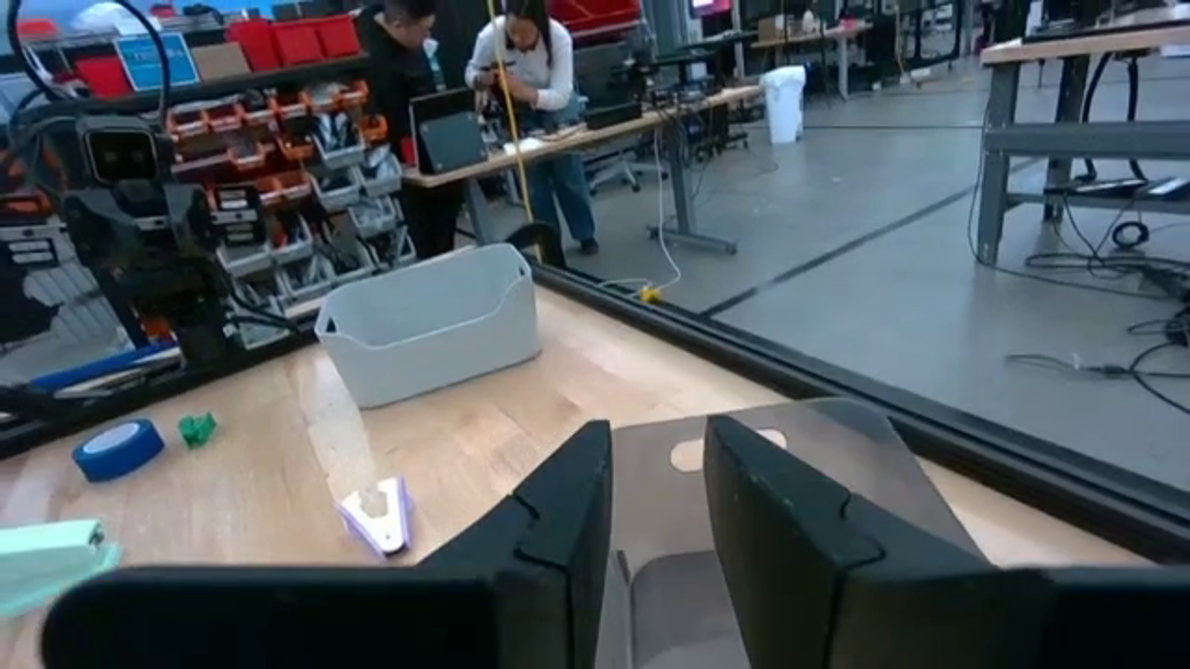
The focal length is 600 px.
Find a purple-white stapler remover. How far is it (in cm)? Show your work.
Position in the image: (382, 530)
Edges: (354, 531), (407, 509)
Span in the image = sqrt((407 - 354)**2 + (531 - 509)**2) = 57 px
Physical span ~ 3.4 cm
Depth = focal length * physical span / span in the image = 600 * 3.4 / 57 = 35.8 cm
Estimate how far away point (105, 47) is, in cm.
184.9
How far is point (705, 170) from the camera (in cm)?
473.0
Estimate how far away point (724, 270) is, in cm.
289.9
